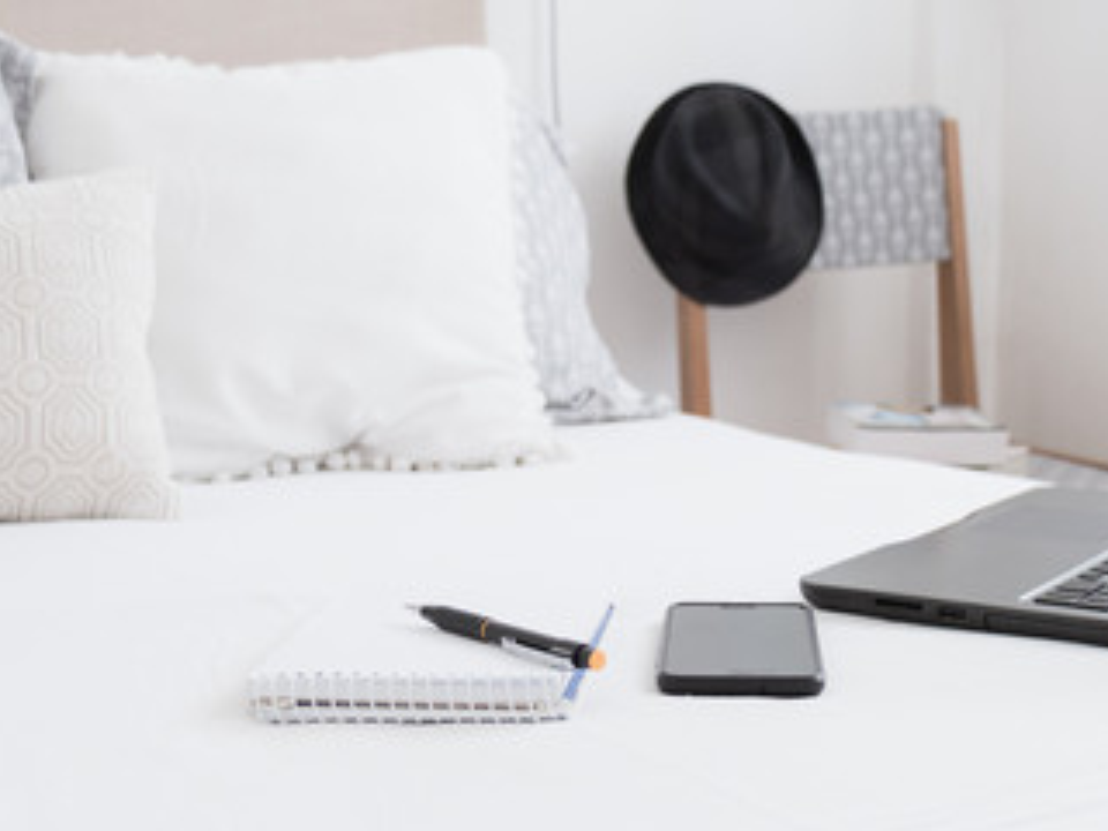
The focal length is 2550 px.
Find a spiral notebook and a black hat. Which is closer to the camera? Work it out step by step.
Spiral notebook: at (403, 673), depth ≈ 152.9 cm
Black hat: at (725, 195), depth ≈ 314.4 cm
Depths: 152.9 < 314.4
Closer: spiral notebook
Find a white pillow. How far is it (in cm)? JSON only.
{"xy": [316, 251], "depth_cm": 230.5}
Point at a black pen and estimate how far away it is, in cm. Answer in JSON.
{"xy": [510, 635], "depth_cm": 160.8}
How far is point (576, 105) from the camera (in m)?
3.27
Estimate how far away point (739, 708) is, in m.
1.54
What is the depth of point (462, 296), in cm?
236.9
